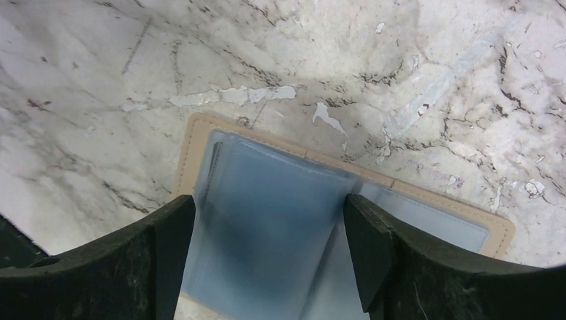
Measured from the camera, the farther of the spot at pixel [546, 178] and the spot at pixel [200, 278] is the spot at pixel [200, 278].
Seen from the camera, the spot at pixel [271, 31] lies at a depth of 0.14 metres.
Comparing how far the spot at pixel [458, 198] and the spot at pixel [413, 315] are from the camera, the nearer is the spot at pixel [413, 315].
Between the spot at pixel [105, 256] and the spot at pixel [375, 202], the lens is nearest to the spot at pixel [105, 256].
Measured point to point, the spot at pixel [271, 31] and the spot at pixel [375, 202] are 0.09 metres apart.
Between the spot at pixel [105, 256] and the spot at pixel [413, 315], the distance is 0.08 metres.
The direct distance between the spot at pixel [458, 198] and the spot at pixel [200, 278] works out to 0.13 metres.
